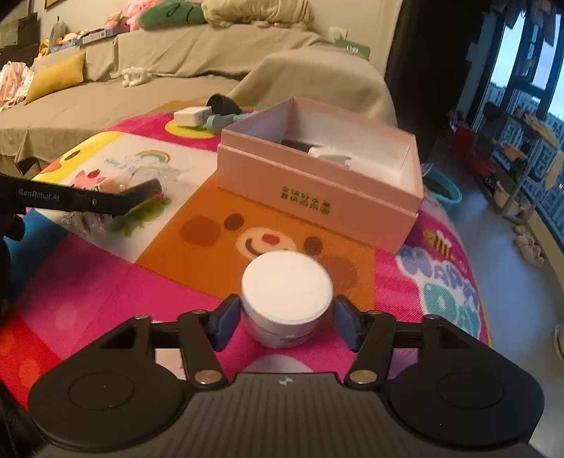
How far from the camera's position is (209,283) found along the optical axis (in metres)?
0.19

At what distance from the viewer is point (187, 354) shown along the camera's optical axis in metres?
0.07

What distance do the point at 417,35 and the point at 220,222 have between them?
0.85 m

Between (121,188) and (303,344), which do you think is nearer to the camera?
(303,344)

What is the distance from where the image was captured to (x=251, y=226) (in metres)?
0.24

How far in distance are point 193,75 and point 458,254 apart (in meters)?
1.22

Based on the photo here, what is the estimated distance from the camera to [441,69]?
2.277 ft

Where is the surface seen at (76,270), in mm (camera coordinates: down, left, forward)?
(28, 179, 171)

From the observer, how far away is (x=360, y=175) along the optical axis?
21.0 cm

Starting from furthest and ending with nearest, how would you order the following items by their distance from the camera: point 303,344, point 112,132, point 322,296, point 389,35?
1. point 389,35
2. point 112,132
3. point 303,344
4. point 322,296

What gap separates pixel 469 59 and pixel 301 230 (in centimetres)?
388.0

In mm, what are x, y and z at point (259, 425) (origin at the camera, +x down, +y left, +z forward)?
(35, 5, 40)

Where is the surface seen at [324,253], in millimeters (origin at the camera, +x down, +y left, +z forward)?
(14, -35, 232)

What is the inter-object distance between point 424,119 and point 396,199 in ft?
2.98

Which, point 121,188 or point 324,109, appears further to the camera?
point 324,109

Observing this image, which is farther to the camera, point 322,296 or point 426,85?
point 426,85

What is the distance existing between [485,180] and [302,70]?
92.71 inches

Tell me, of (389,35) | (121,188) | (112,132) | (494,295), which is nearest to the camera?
(121,188)

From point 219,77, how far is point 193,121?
80.0 cm

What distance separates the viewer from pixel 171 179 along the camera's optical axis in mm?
278

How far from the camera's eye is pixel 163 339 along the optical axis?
8.4cm

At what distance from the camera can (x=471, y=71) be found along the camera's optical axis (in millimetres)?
2298

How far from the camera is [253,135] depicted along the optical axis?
0.963 ft
